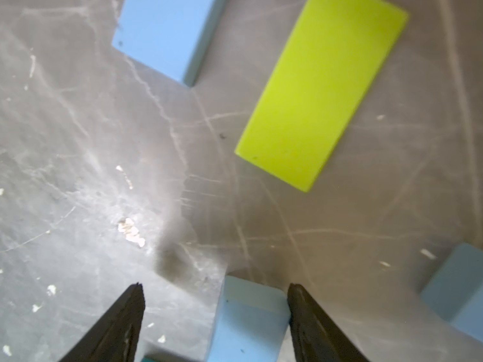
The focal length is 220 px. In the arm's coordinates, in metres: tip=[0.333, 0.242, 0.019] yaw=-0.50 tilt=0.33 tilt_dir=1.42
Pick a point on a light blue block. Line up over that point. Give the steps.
Light blue block: pixel (252, 318)
Spot straight below the gripper: (214, 280)
Error right in the image ≈ 0.017 m
Error up in the image ≈ -0.004 m
Image right, in the arm's axes = (cos(yaw), sin(yaw)) = (cos(-0.50), sin(-0.50)) = (0.878, -0.479)
Image up, in the arm's axes = (-sin(yaw), cos(yaw)) = (0.479, 0.878)
Move = error right * image right + error up * image up = 0.017 * (0.878, -0.479) + (-0.004) * (0.479, 0.878) = (0.013, -0.012) m
New position = tip + move = (0.333, 0.242) + (0.013, -0.012) = (0.346, 0.230) m
Length of the move = sqrt(0.013^2 + (-0.012)^2) = 0.018 m
Lined up already (within 0.02 m)? 0.018 < 0.02, so yes
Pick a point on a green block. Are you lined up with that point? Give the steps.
Green block: pixel (348, 27)
Spot straight below the gripper: (214, 280)
Error right in the image ≈ 0.045 m
Error up in the image ≈ 0.097 m
Image right, in the arm's axes = (cos(yaw), sin(yaw)) = (cos(-0.50), sin(-0.50)) = (0.878, -0.479)
Image up, in the arm's axes = (-sin(yaw), cos(yaw)) = (0.479, 0.878)
Move = error right * image right + error up * image up = 0.045 * (0.878, -0.479) + 0.097 * (0.479, 0.878) = (0.086, 0.064) m
New position = tip + move = (0.333, 0.242) + (0.086, 0.064) = (0.419, 0.306) m
Length of the move = sqrt(0.086^2 + 0.064^2) = 0.107 m
Lined up (within 0.02 m)? 0.107 >= 0.02, so no
